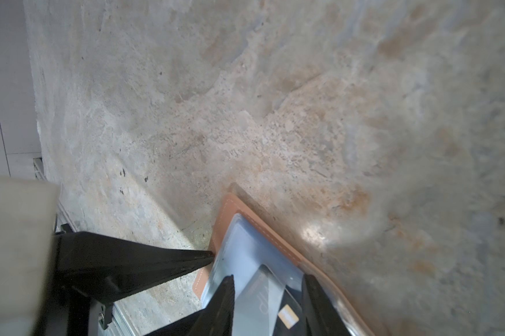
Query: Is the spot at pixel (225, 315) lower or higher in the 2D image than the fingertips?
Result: Lower.
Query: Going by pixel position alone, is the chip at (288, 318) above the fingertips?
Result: No.
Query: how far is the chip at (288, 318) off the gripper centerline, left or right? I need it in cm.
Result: 1.1 centimetres right.
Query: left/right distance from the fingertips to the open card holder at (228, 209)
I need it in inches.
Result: 1.2 inches left.
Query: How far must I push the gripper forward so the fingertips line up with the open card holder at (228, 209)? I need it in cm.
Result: 5.0 centimetres.
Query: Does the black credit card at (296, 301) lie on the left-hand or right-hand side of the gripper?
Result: Right.
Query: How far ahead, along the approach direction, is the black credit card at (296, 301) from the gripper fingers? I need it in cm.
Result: 0.5 centimetres.
